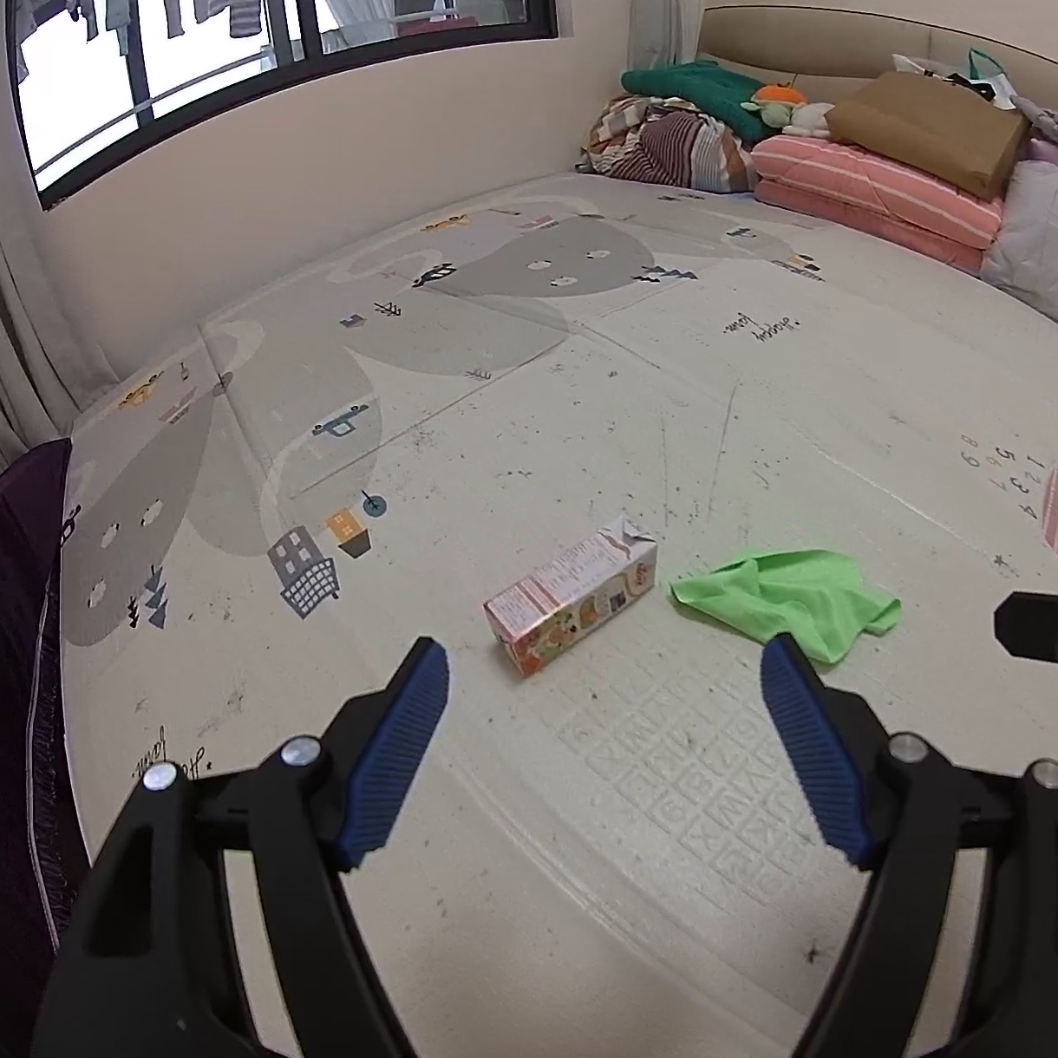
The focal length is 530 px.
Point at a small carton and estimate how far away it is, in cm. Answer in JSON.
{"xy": [572, 603], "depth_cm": 32.9}
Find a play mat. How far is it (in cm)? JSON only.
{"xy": [688, 813], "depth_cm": 27.8}
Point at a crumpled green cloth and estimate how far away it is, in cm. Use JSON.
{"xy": [787, 605], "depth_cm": 36.7}
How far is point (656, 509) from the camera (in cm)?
44.5
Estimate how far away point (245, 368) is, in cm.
69.3
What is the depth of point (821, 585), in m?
0.365
